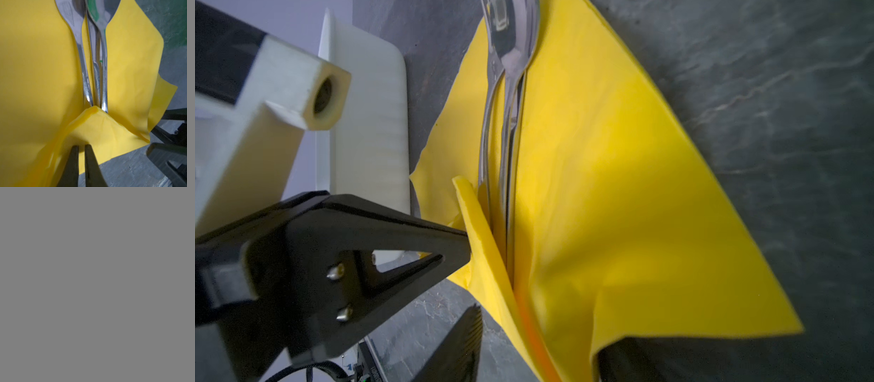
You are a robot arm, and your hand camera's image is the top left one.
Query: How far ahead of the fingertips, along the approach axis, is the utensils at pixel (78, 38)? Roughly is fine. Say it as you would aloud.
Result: three centimetres
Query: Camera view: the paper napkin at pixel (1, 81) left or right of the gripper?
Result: left
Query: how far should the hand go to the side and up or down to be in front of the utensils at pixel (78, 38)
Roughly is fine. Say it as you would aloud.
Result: left by zero centimetres and up by nine centimetres
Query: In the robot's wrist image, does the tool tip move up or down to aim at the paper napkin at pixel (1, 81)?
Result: up
